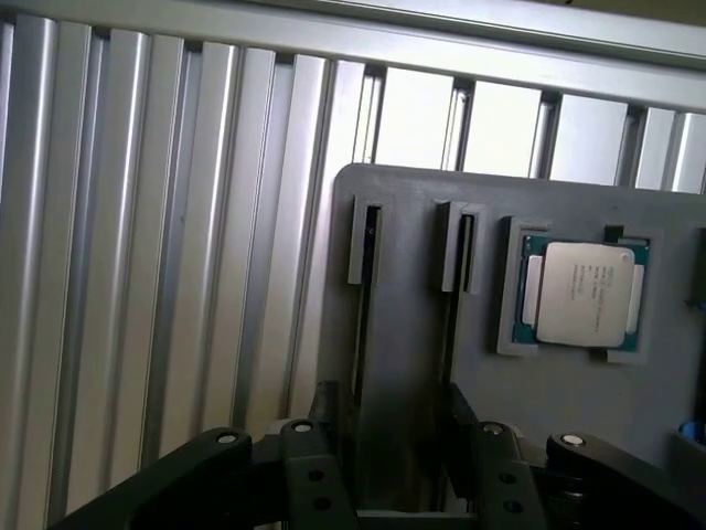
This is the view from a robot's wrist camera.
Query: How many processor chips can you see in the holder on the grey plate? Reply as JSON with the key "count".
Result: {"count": 1}
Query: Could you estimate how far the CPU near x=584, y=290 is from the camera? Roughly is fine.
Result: Approximately 18 cm.
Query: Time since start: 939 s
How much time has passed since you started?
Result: It has been 939 seconds since I started.
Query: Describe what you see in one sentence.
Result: A computer processor sits in a raised holder on a dark grey plate, with a ridged silver metal surface behind it and my black gripper fingers at the bottom.
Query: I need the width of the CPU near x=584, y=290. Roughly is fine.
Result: Approximately 5 cm.
